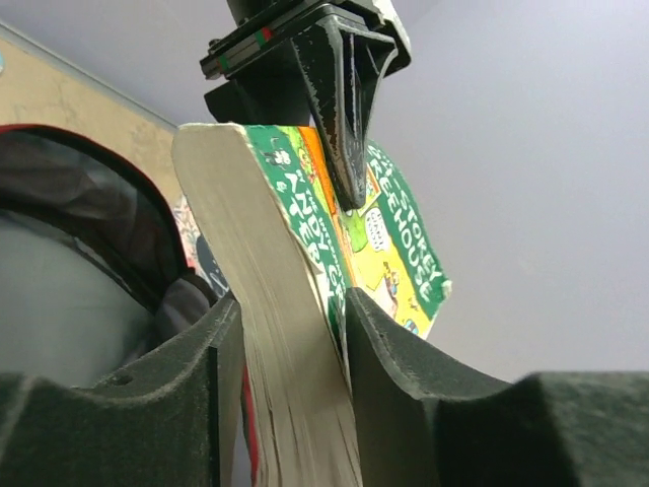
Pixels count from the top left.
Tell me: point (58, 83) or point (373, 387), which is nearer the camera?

Point (373, 387).

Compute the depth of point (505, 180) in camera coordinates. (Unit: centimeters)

67.7 centimeters.

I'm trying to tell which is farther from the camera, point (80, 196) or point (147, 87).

Point (147, 87).

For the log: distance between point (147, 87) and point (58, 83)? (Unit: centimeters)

20.3 centimeters.

